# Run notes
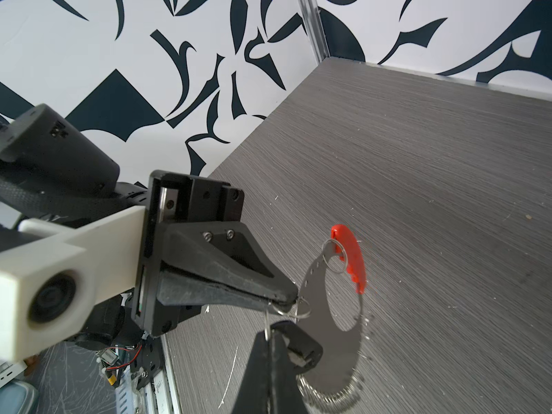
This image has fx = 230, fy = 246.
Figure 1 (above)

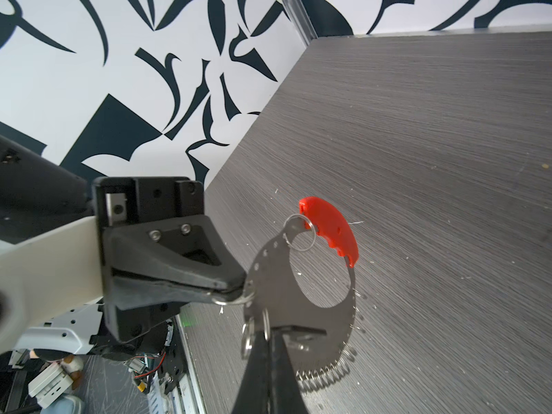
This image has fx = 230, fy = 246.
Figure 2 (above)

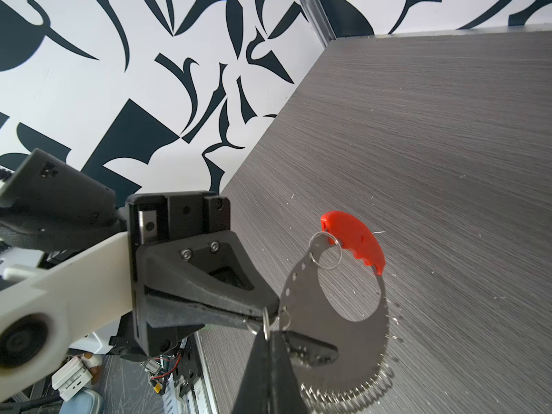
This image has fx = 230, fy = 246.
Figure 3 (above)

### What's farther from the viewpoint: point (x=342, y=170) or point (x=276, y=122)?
point (x=276, y=122)

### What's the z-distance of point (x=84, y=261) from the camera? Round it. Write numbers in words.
twelve centimetres

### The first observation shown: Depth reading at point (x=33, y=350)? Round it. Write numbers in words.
eight centimetres

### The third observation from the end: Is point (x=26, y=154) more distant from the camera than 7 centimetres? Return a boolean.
true

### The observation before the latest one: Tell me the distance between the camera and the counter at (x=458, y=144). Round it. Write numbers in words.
thirty-two centimetres

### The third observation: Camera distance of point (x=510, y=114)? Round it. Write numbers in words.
thirty centimetres

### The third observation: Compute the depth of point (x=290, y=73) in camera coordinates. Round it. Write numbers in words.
sixty-nine centimetres

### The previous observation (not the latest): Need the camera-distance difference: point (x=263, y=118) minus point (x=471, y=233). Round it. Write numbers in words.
thirty-seven centimetres

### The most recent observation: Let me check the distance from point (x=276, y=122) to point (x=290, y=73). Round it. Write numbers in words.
seventeen centimetres

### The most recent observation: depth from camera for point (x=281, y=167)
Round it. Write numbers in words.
fifty-five centimetres

